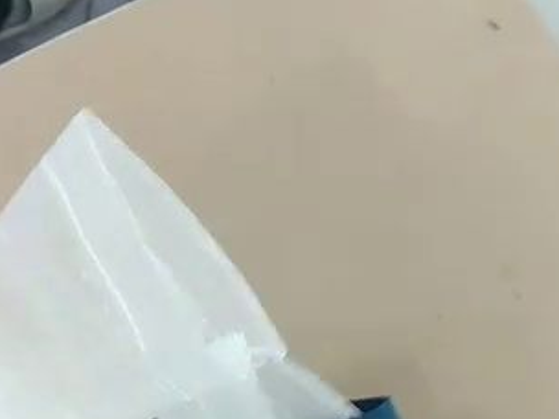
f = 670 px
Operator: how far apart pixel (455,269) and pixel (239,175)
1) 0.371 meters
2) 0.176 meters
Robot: 2
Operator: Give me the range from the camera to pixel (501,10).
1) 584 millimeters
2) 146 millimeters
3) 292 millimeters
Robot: 1
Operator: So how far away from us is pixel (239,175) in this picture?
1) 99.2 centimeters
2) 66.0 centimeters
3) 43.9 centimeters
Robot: 3
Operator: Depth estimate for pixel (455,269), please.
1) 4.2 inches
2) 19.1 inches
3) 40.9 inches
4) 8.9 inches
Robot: 2
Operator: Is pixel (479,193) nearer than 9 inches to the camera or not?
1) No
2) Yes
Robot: 1
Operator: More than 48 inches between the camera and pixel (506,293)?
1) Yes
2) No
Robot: 2
